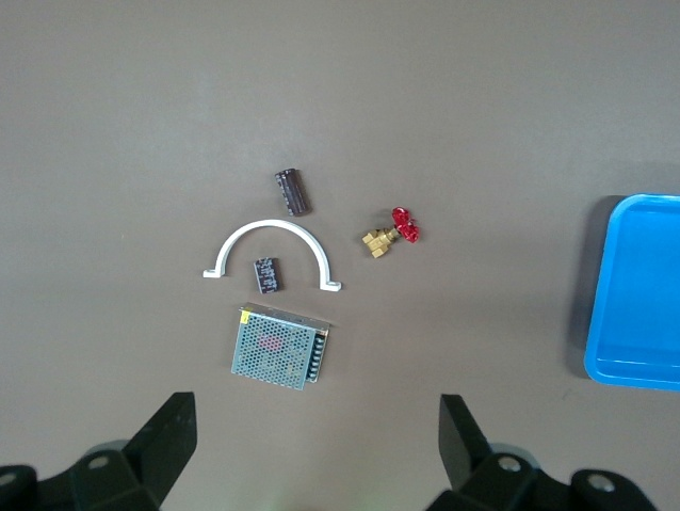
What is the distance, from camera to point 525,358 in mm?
600

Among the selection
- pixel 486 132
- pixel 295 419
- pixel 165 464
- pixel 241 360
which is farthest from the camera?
pixel 295 419

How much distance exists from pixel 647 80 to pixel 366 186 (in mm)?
385

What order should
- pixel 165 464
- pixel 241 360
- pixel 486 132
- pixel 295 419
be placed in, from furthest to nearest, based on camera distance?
1. pixel 295 419
2. pixel 241 360
3. pixel 486 132
4. pixel 165 464

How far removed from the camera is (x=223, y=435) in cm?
66.4

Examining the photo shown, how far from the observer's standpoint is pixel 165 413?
13.2 cm

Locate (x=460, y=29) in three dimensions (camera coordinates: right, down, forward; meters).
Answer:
(0.158, -0.295, 0.537)

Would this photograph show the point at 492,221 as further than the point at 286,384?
No

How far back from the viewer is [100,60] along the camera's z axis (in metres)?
0.584

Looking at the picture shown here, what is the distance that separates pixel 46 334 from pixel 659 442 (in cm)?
96.1

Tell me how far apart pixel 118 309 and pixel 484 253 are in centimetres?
56.1

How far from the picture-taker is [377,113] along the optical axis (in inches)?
22.20

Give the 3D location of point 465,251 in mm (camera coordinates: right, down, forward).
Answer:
(177, -6, 583)

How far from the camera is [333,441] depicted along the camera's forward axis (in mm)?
649

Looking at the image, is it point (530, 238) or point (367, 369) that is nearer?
point (530, 238)

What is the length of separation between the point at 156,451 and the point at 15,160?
69.0 centimetres

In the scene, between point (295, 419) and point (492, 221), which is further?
point (295, 419)

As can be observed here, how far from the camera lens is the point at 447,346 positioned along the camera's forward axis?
23.92 inches

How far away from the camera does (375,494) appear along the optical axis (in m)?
0.657

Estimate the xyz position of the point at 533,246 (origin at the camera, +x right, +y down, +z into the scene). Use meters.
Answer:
(0.271, -0.012, 0.574)

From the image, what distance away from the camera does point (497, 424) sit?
2.033ft

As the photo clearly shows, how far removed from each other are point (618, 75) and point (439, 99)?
0.753ft

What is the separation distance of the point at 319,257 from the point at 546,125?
35.3cm
